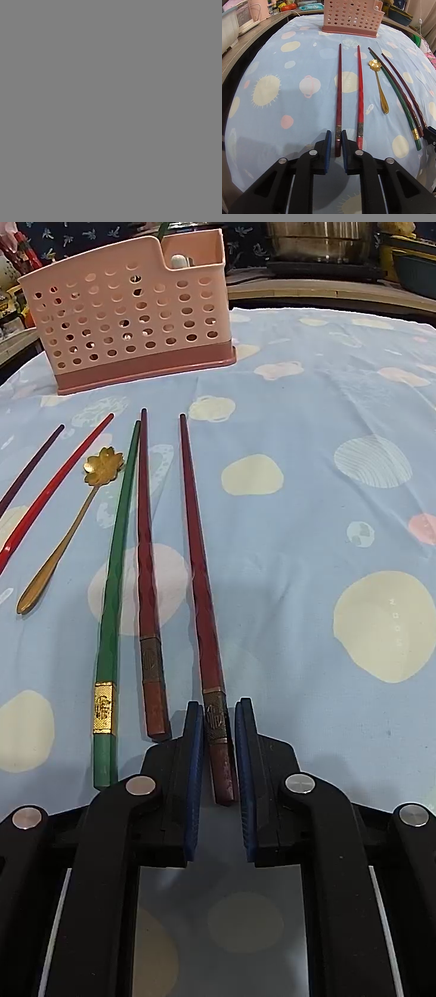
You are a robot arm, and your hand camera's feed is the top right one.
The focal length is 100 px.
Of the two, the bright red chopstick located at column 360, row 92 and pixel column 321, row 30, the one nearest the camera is the bright red chopstick located at column 360, row 92.
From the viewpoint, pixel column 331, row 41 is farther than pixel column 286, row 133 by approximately 10 centimeters.
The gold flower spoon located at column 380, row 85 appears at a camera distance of 16 centimeters.
